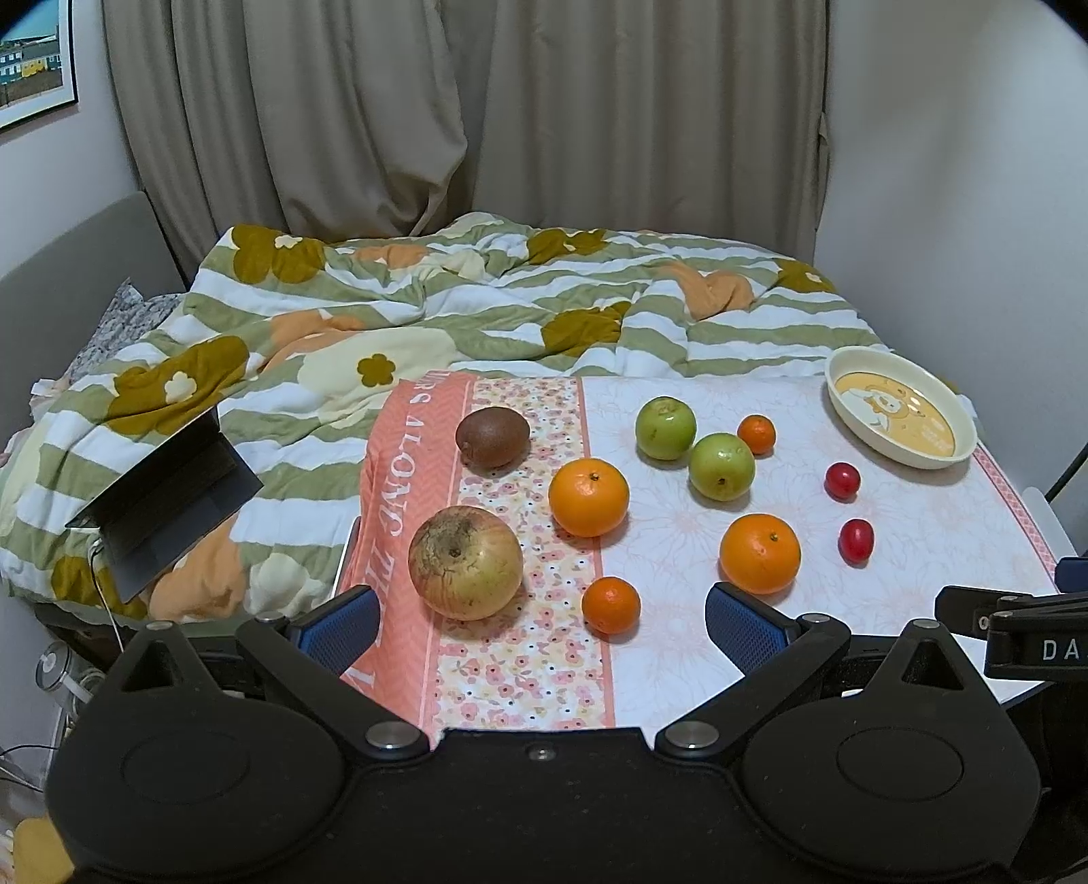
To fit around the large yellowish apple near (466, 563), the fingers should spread 67 mm.
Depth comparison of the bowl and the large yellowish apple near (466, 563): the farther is the bowl.
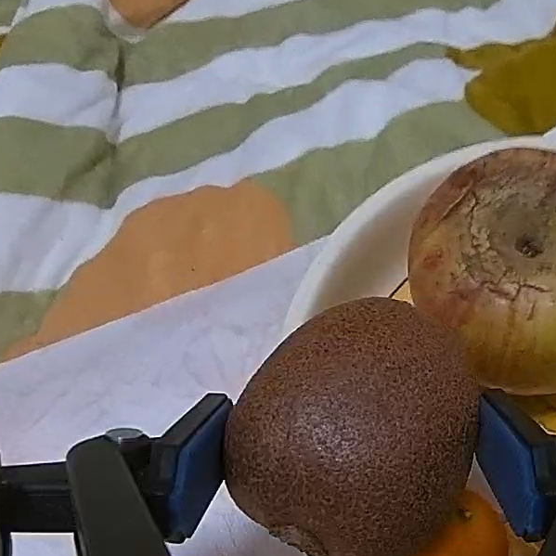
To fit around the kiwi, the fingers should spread 47 mm.
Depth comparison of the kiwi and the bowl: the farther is the bowl.
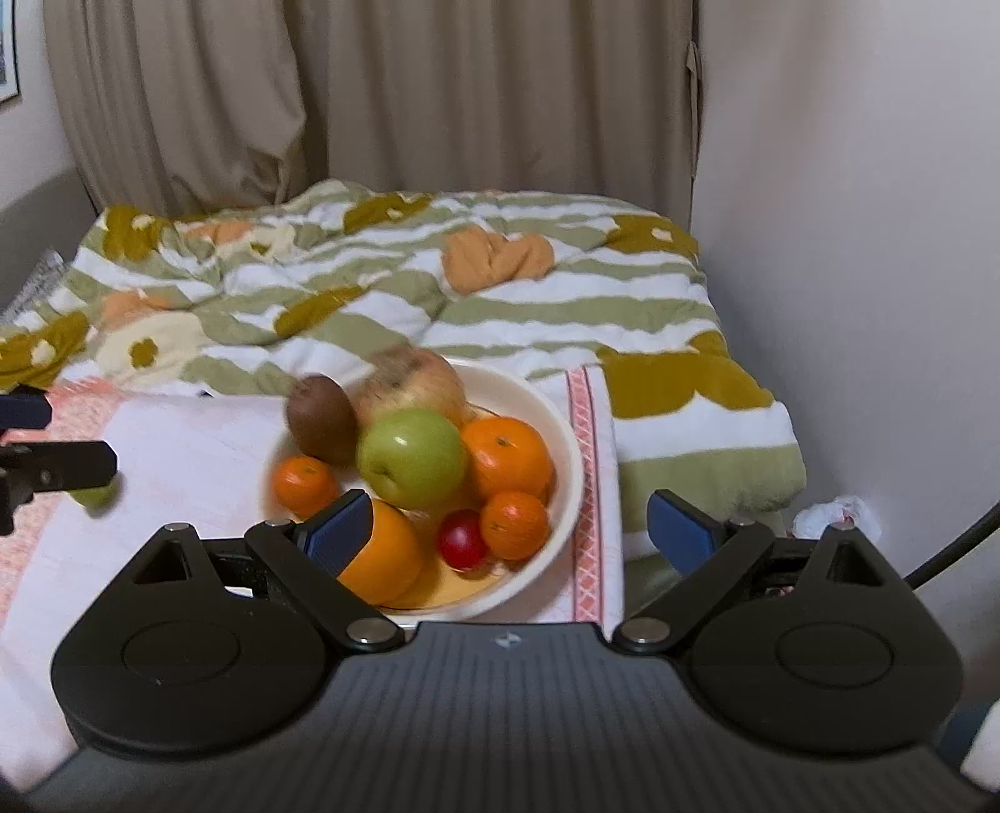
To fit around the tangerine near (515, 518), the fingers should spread 34 mm.
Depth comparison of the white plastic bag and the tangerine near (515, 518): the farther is the white plastic bag.
